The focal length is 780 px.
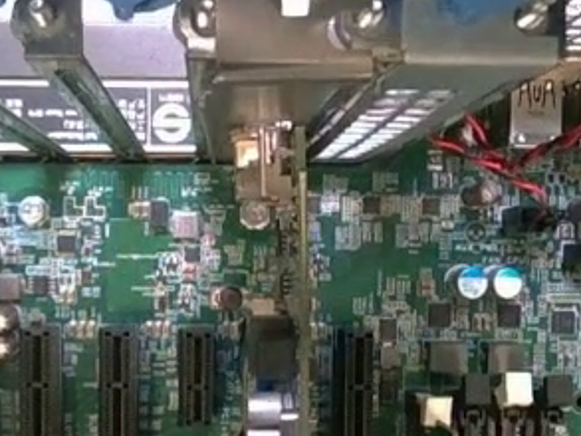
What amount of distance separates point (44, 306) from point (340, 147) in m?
0.09

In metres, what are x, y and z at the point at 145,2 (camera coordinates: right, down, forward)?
(-0.017, -0.025, 0.093)

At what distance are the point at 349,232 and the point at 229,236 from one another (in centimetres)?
3.2

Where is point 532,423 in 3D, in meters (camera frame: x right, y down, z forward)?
(0.063, 0.054, 0.207)

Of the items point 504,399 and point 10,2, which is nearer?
point 10,2

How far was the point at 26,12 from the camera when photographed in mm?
95

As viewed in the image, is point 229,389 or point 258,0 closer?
point 258,0

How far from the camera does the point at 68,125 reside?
157 mm

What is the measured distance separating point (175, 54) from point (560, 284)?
0.14 metres

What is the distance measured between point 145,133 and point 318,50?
0.07 meters

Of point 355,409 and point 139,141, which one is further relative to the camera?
point 355,409

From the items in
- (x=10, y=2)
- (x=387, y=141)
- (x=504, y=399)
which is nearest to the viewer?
(x=10, y=2)

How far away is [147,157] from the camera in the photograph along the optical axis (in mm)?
202

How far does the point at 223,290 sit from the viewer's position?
0.20 metres

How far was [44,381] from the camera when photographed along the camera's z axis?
7.59 inches

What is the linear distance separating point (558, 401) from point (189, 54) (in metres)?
0.14

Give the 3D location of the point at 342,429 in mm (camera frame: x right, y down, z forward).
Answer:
(13, 55, 203)

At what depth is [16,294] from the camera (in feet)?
0.65

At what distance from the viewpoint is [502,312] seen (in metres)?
0.21

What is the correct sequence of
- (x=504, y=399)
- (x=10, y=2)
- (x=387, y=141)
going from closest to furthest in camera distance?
(x=10, y=2), (x=387, y=141), (x=504, y=399)

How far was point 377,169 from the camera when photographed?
0.696 feet

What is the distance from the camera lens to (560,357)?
215 millimetres

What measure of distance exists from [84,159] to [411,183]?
0.09 metres
